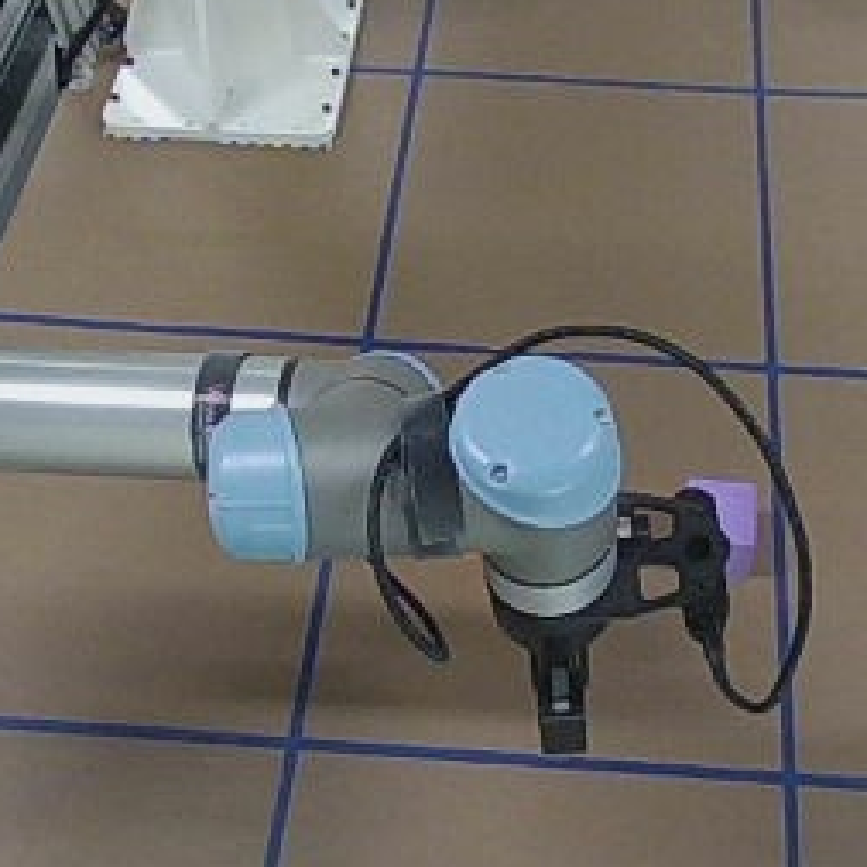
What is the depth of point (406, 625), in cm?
107.3
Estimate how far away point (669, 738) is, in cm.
102.4
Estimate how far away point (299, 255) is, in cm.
131.2
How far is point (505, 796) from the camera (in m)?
0.99
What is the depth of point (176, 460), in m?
0.72
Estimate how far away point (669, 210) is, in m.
1.35
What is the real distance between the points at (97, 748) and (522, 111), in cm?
81.3
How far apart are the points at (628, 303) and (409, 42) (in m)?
0.47
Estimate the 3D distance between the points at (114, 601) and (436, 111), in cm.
65.9
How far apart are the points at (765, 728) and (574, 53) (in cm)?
83.3
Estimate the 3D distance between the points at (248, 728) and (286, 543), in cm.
49.3
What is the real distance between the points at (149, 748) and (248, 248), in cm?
52.8
